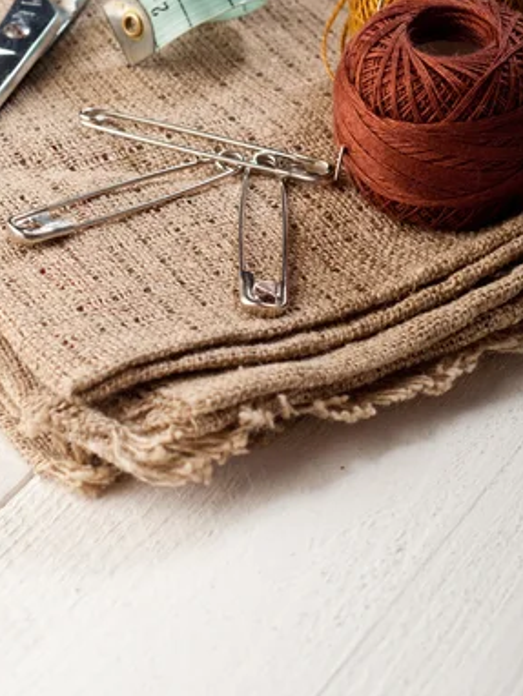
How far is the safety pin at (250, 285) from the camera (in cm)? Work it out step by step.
Opposite edges: (251, 166), (251, 310)
Physical span ≈ 3.7 cm
Span in the image = 310 − 166 = 144 px
Focal length ≈ 2750 px
Distance = focal length × physical span / span in the image = 2750 × 3.7 / 144 = 70.7 cm
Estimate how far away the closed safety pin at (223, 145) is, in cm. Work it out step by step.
Opposite edges: (79, 118), (337, 176)
Physical span ≈ 7.2 cm
Span in the image = √((337 − 79)² + (176 − 118)²) = 264 px
Distance = focal length × physical span / span in the image = 2750 × 7.2 / 264 = 75.0 cm
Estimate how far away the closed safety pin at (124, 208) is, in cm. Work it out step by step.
Opposite edges: (11, 236), (231, 165)
Physical span ≈ 6.1 cm
Span in the image = √((231 − 11)² + (236 − 165)²) = 231 px
Distance = focal length × physical span / span in the image = 2750 × 6.1 / 231 = 72.6 cm
